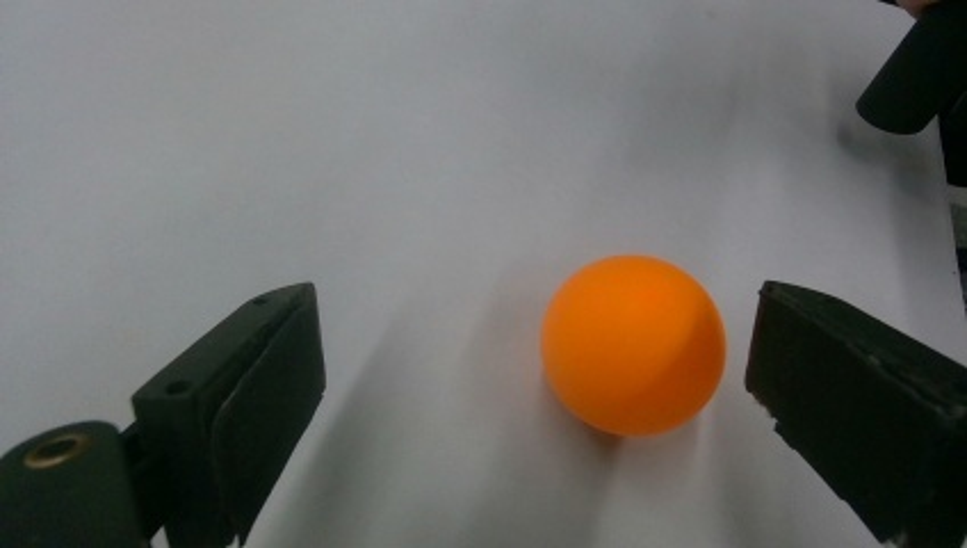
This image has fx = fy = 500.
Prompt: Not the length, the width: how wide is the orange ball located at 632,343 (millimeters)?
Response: about 38 millimeters

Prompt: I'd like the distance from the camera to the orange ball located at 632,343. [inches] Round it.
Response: about 4 inches

